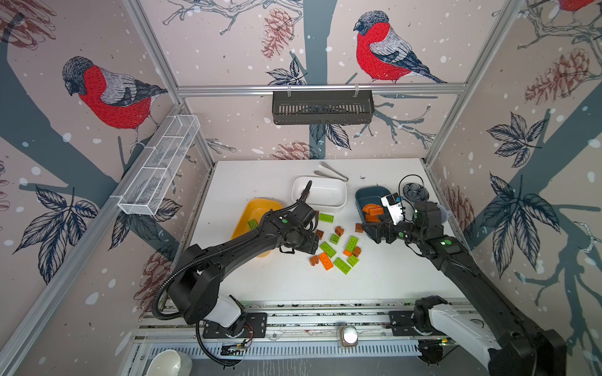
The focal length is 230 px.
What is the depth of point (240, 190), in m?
1.12
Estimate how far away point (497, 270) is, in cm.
81.7
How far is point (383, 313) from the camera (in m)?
0.78
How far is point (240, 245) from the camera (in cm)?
49.9
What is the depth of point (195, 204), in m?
1.13
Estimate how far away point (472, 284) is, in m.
0.48
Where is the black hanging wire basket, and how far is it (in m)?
(322, 109), 1.087 m
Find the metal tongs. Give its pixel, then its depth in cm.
(329, 171), 121.2 cm
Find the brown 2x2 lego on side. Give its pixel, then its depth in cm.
(338, 230), 94.9 cm
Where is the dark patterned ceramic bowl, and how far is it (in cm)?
(413, 190), 107.2 cm
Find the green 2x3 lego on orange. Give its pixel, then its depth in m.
(351, 244), 0.917 m
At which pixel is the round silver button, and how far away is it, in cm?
(349, 334), 63.8 cm
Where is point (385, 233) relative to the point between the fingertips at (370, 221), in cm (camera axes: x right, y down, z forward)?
2.1, 2.2, -9.3
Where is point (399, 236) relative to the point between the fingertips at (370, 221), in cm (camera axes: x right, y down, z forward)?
6.0, 2.7, -10.3
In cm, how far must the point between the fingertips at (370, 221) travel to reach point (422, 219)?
19.8
